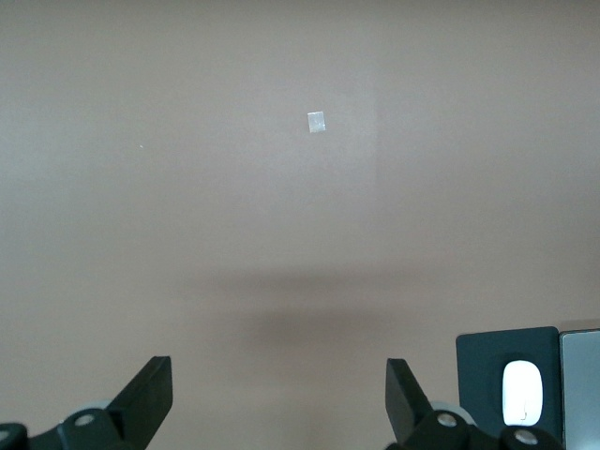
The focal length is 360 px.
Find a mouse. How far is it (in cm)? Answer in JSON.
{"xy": [521, 379], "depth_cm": 56.5}
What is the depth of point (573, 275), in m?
0.57
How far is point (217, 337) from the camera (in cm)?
60.3
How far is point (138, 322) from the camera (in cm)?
60.6
